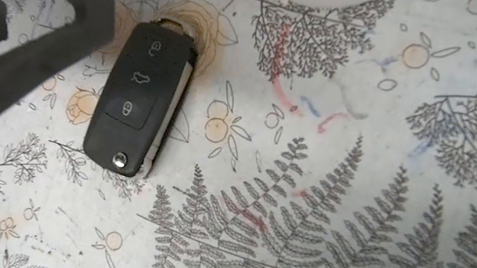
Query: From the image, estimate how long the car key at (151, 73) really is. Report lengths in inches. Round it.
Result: About 3 inches
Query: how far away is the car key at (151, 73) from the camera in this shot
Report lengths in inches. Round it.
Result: About 7 inches
